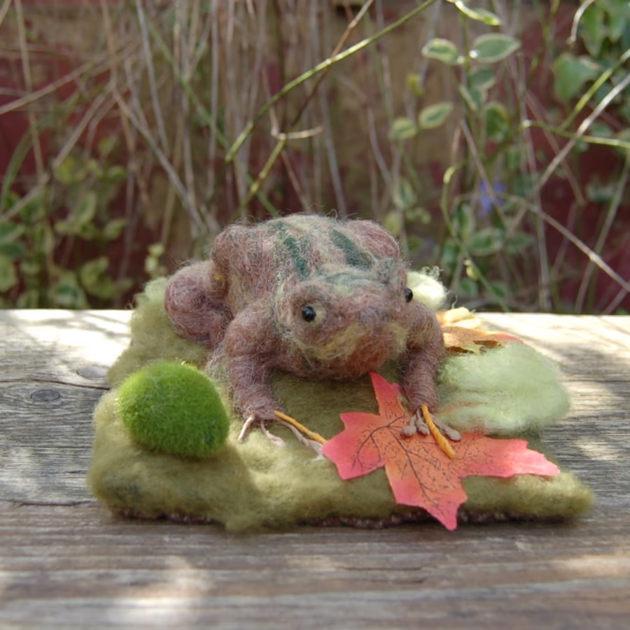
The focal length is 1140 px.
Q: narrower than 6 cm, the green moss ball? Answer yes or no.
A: Yes.
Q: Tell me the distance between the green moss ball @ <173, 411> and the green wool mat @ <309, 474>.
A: That's roughly 4.2 cm.
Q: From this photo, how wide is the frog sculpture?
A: I'd estimate 8.6 cm.
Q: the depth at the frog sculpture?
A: The frog sculpture sits about 32.7 cm away.
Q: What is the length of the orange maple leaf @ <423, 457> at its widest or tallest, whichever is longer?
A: Estimated 6.6 cm.
